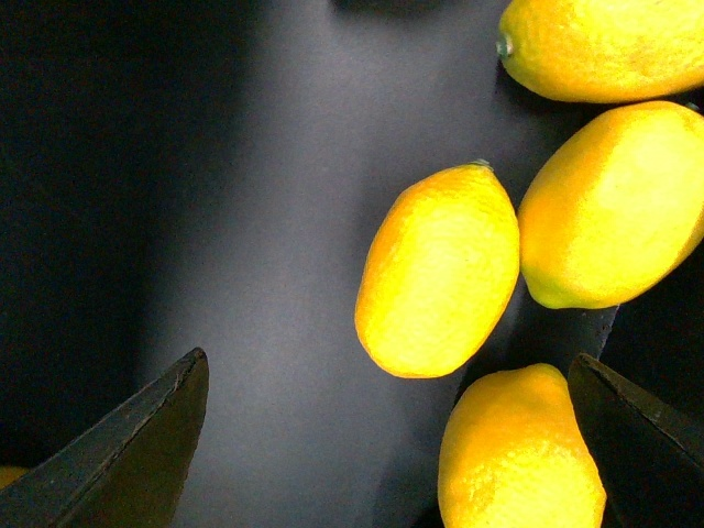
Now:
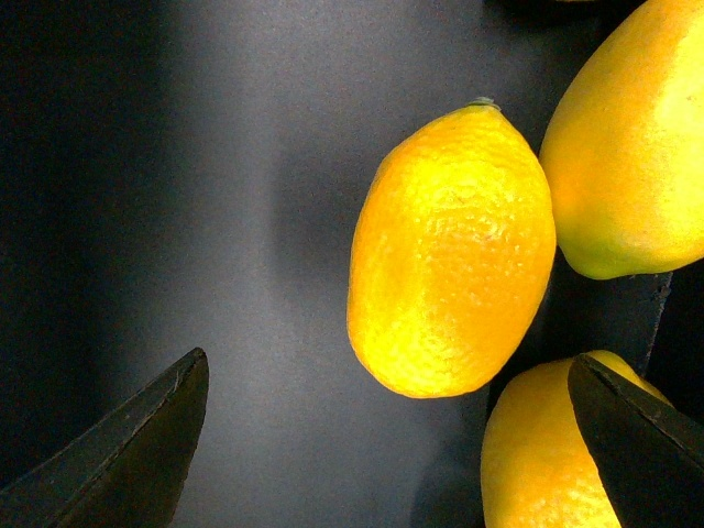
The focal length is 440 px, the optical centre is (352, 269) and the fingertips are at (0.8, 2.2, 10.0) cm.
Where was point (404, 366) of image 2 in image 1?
[393, 346]
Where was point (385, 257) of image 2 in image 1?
[391, 265]
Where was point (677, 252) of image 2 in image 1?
[603, 293]
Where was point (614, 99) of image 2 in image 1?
[570, 177]
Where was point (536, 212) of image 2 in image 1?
[505, 248]
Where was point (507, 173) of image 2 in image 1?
[488, 217]
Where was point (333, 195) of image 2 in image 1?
[358, 214]
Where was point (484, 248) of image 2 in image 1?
[464, 267]
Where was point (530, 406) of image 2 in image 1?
[485, 397]
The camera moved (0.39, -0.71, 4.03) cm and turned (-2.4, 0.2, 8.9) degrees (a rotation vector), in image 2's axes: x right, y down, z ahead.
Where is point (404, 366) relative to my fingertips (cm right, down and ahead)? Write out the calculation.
Match in image 1: (393, 346)
Lens distortion: small
Corrected for the turn = (393, 346) rotated by (2.4, -0.2, -8.9) degrees = (401, 320)
Parallax in y = 320 - 366 = -46 px
Pixels from centre = 320 - 269 = 51 px
Depth = (focal length * move down - pixels from centre * move ahead) / parallax = (440 * (-0.71) - 51 * 4.03) / (-46) = (-312.4 - 205.53) / (-46) = -517.93 / (-46) = 11.3 cm
Right of the camera = (x - centre x) * depth / focal length = (404 - 352) * 11.3 / 440 = 1.3 cm
Down from the camera = (y - centre y) * depth / focal length = (366 - 269) * 11.3 / 440 = 2.5 cm
From the fingertips = (right, down, depth) - fingertips = (1.3, 2.5, 11.3) - (0.8, 2.2, 10.0) = (0.5, 0.3, 1.3) cm
Between the fingers? maybe
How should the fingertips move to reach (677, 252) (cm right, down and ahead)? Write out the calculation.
Match in image 1: (603, 293)
Lens distortion: small
Corrected for the turn = (603, 293) rotated by (2.4, -0.2, -8.9) degrees = (600, 236)
Parallax in x = 600 - 677 = -77 px
Pixels from centre = 600 - 352 = 248 px
Depth = (focal length * move right - pixels from centre * move ahead) / parallax = (440 * 0.39 - 248 * 4.03) / (-77) = (171.6 - 999.44) / (-77) = -827.84 / (-77) = 10.8 cm
Right of the camera = (x - centre x) * depth / focal length = (677 - 352) * 10.8 / 440 = 8.0 cm
Down from the camera = (y - centre y) * depth / focal length = (252 - 269) * 10.8 / 440 = -0.4 cm
From the fingertips = (right, down, depth) - fingertips = (8.0, -0.4, 10.8) - (0.8, 2.2, 10.0) = (7.2, -2.6, 0.8) cm
Between the fingers? no
